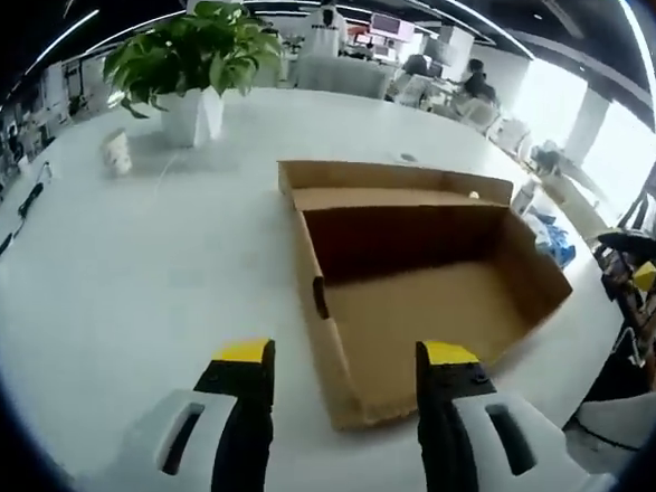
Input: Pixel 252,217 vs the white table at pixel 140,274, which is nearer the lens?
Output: The white table at pixel 140,274 is closer to the camera.
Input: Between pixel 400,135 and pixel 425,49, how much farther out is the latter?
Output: Just about 1889 mm.
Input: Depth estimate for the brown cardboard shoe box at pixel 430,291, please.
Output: About 249 mm from the camera.
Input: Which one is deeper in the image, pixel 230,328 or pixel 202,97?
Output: Pixel 202,97 is the more distant one.
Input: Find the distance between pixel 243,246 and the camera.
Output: Roughly 259 mm from the viewpoint.
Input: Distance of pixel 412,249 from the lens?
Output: Close to 258 mm.
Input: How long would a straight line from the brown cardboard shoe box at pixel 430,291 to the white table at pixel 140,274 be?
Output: Around 337 mm, point to point.
